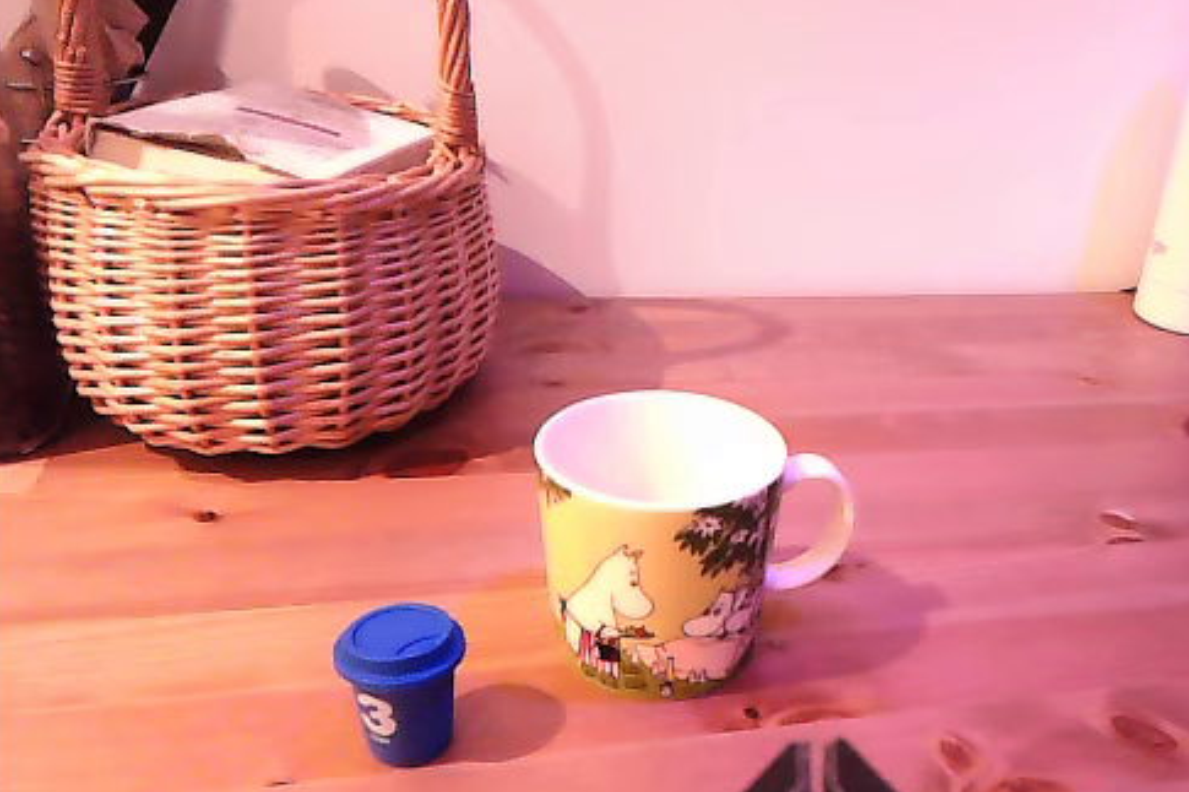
Edge to edge, the dark-blue coffee capsule spans 2.8 centimetres.
Edge to edge, the coffee cup spans 10.9 centimetres.
Of the two, the coffee cup and the wooden table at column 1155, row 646, the one nearest the camera is the coffee cup.
In the real world, the longest dimension of the dark-blue coffee capsule is about 4.9 centimetres.
